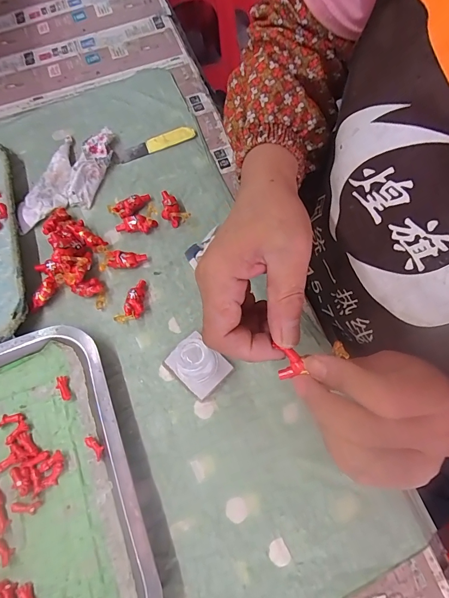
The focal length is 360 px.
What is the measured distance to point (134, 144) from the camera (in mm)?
427

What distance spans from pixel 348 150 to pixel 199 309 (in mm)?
189

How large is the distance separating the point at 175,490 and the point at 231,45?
1.490 m

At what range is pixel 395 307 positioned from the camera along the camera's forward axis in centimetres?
27.7

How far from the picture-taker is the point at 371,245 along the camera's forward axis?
10.66 inches

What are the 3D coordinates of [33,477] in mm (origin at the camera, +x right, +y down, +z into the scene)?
(-156, 145, 290)

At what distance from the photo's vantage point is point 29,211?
15.17 inches

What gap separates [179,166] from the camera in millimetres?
416

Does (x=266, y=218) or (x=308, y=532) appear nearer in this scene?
(x=266, y=218)

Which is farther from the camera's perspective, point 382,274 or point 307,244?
point 382,274

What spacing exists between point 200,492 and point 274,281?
7.36 inches

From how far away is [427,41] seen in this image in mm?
191

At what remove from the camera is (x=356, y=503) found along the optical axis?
282 millimetres

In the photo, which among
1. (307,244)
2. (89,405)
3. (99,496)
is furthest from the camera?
(89,405)

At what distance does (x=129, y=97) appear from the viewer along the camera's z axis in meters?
0.460

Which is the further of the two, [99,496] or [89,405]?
[89,405]

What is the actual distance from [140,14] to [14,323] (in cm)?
48.0

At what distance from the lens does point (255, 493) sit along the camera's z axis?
287 mm

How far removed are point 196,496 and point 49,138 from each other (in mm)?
439

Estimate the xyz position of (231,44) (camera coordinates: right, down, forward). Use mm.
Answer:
(27, -933, 1301)

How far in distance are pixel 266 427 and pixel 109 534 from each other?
0.148m

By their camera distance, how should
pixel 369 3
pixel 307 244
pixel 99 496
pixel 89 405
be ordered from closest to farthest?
1. pixel 307 244
2. pixel 369 3
3. pixel 99 496
4. pixel 89 405

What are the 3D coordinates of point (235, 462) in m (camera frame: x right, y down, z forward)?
(0.009, 0.136, 0.295)
